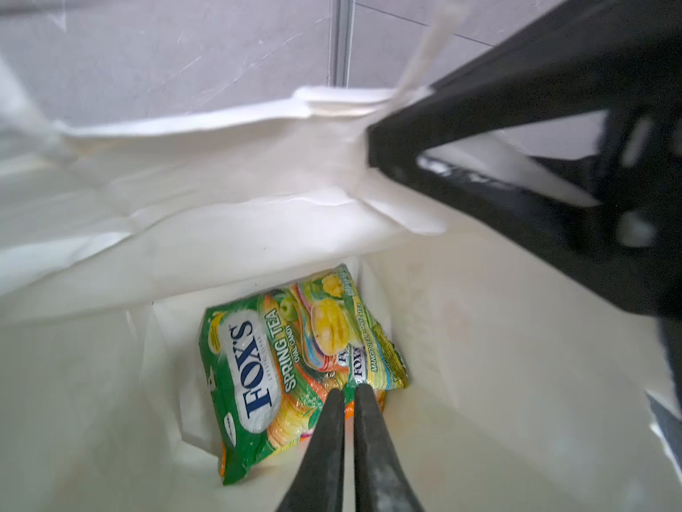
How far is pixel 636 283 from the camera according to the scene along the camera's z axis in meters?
0.064

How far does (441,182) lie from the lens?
7.9cm

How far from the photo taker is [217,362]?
0.246 metres

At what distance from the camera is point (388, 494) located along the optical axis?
0.190ft

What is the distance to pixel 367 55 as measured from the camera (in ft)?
1.921

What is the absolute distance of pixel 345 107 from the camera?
0.074 metres

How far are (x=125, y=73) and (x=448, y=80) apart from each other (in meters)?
0.446

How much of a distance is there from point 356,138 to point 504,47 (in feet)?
0.133

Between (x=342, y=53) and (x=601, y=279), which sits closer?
(x=601, y=279)

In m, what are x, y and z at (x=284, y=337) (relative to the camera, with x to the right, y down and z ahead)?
(-0.047, 0.063, 0.247)

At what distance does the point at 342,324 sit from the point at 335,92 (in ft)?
0.696

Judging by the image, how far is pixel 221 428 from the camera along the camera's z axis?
9.46 inches

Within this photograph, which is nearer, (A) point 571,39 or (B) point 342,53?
(A) point 571,39

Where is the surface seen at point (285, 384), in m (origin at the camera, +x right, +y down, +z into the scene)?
(-0.044, 0.097, 0.239)

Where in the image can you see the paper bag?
[207,222]

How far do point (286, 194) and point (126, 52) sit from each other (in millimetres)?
403

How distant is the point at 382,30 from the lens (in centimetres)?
54.0

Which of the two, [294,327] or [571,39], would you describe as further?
[294,327]
